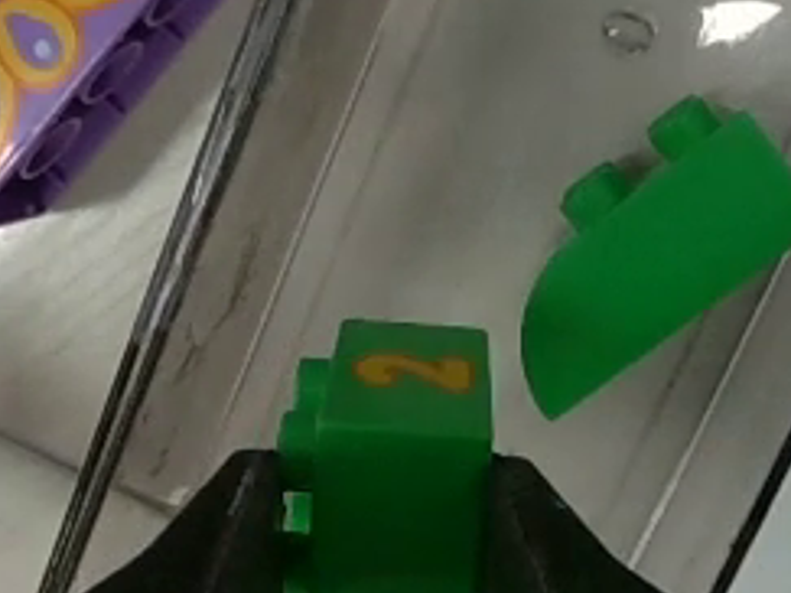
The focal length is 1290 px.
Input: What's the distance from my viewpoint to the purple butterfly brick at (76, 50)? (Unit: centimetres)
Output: Depth: 18.4 centimetres.
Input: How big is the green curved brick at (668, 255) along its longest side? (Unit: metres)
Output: 0.042 metres, roughly.
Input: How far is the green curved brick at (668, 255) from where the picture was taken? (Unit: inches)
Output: Depth: 6.8 inches.
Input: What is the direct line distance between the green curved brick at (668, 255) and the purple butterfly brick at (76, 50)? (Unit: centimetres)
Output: That's roughly 8.8 centimetres.
